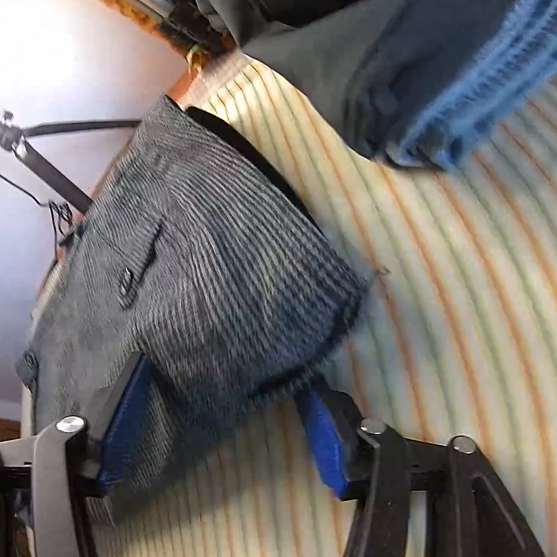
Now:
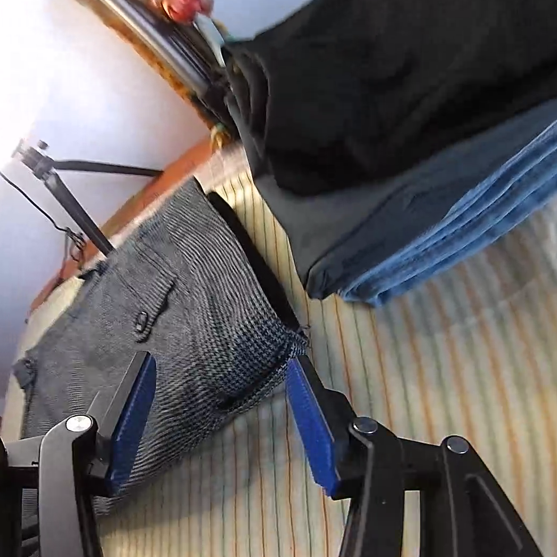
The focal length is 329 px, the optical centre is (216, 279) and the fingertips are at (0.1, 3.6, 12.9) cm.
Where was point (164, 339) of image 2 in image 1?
[153, 299]
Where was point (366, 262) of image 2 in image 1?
[422, 92]
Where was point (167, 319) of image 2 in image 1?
[155, 273]
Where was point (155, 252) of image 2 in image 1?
[136, 194]
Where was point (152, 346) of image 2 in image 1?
[140, 312]
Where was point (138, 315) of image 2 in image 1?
[122, 275]
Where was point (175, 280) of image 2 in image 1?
[161, 222]
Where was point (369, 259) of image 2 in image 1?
[424, 85]
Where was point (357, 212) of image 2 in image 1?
[390, 2]
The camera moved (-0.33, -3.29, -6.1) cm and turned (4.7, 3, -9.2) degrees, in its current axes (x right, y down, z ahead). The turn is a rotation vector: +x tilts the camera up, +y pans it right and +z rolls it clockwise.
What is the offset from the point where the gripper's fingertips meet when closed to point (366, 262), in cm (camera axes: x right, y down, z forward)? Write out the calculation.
Same point in image 1: (422, 92)
Lens distortion: too large to triangulate
Estimated depth ~ 13.8 cm
Right of the camera ~ 6.8 cm
Down from the camera ~ -0.8 cm
From the fingertips = (right, down, depth) - fingertips = (6.8, -0.8, 13.8) - (0.1, 3.6, 12.9) = (6.7, -4.4, 0.9) cm
Would the fingertips close on that exact spot? no
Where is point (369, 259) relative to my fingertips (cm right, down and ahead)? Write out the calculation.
Same point in image 1: (424, 85)
Lens distortion: too large to triangulate
Estimated depth ~ 13.6 cm
Right of the camera ~ 6.9 cm
Down from the camera ~ -0.9 cm
From the fingertips = (right, down, depth) - fingertips = (6.9, -0.9, 13.6) - (0.1, 3.6, 12.9) = (6.8, -4.5, 0.7) cm
Would the fingertips close on that exact spot? no
